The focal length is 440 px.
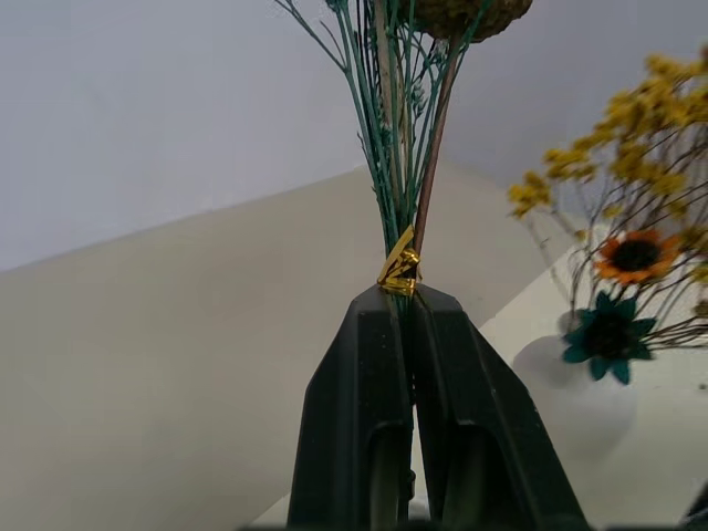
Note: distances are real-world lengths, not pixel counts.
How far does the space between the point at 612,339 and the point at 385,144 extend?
179mm

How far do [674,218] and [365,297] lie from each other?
6.86 inches

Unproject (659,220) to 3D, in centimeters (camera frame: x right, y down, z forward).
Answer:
(13.8, -2.1, 19.6)

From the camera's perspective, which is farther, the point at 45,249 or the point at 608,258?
the point at 45,249

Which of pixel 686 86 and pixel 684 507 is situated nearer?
pixel 686 86

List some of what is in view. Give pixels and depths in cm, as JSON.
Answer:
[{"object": "rounded vase", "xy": [575, 398], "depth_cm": 24.8}]

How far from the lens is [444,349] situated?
2.83 inches

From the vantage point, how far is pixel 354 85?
10.4cm

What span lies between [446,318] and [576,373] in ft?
0.691

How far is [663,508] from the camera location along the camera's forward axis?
0.315 m

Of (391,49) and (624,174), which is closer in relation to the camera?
(391,49)

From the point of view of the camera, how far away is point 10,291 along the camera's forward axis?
1.457 ft

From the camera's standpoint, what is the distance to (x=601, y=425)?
253 millimetres

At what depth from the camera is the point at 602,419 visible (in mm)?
251

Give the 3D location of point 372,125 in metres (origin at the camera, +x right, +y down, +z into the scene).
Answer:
(0.004, -0.032, 0.097)

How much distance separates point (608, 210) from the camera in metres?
0.213

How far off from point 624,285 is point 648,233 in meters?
0.027

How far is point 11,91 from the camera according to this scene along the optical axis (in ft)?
1.259
